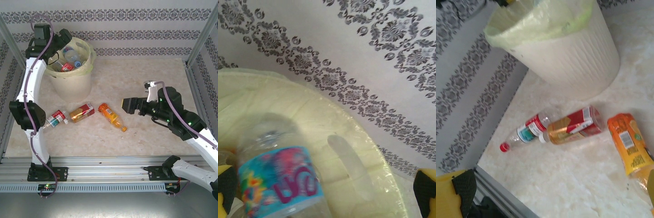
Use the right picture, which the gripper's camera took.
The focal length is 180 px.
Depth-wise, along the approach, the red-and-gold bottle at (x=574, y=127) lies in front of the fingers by 31.0 centimetres.
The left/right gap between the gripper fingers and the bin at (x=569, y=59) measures 2.2 centimetres to the right.
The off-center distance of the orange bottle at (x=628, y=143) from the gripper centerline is 13.3 centimetres to the right.
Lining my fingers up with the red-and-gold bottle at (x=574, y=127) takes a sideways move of 3.4 centimetres to the right.
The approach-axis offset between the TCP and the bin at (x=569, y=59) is 34.5 centimetres.
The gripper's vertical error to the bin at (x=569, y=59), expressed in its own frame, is 0.2 centimetres up.
